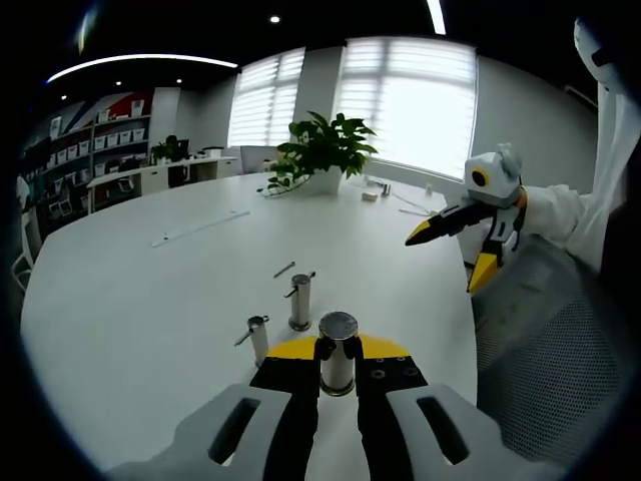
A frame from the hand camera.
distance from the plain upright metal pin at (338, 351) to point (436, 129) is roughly 251.5 cm
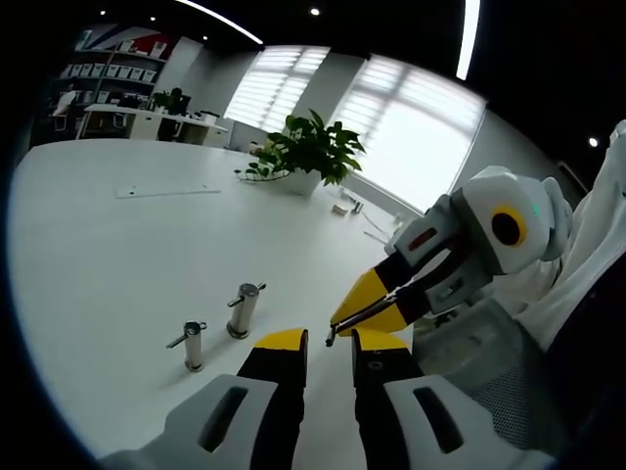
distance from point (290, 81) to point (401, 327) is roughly 359.3 cm
